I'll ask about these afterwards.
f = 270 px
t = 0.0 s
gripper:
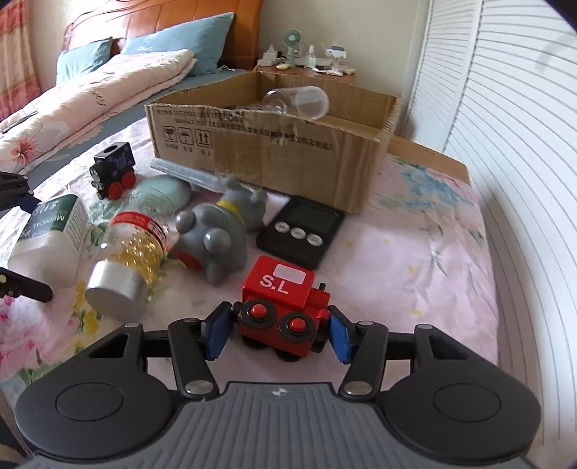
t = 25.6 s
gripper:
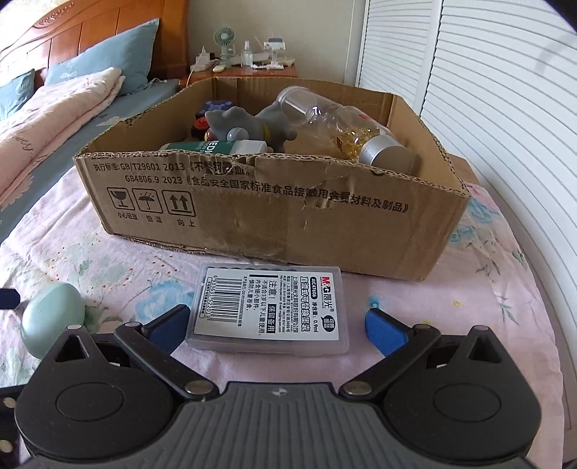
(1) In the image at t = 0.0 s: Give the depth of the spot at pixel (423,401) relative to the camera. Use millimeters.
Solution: About 47 mm.
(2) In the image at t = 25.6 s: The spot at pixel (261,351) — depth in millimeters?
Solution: That's 135 mm.
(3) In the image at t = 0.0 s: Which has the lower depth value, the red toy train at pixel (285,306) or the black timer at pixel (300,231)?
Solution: Going with the red toy train.
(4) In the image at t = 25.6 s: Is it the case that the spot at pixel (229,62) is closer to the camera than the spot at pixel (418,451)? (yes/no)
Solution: no
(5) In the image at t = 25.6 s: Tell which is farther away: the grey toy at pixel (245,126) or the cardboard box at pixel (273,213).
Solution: Probably the grey toy.
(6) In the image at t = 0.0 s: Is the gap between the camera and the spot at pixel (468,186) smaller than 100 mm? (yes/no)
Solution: no
